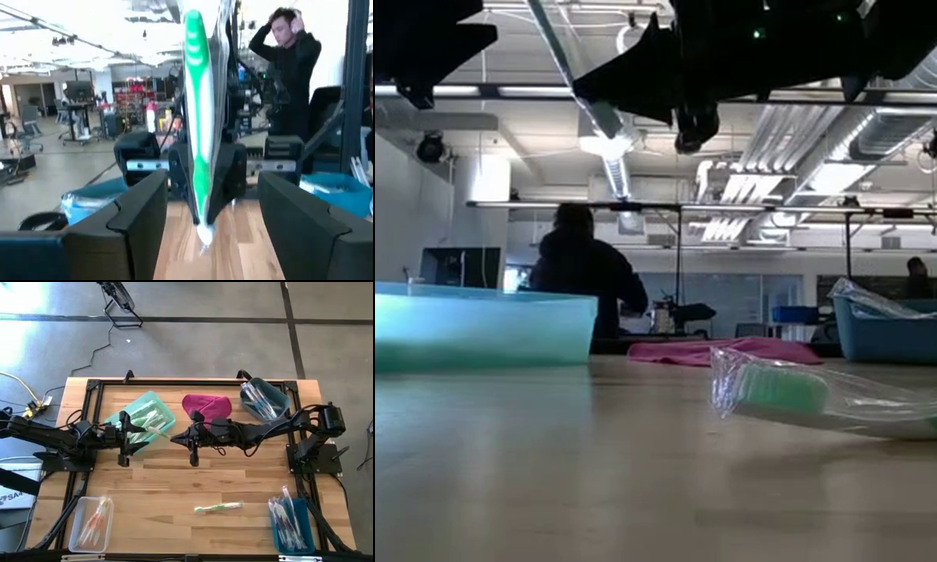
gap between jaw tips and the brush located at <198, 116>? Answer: 1.5 inches
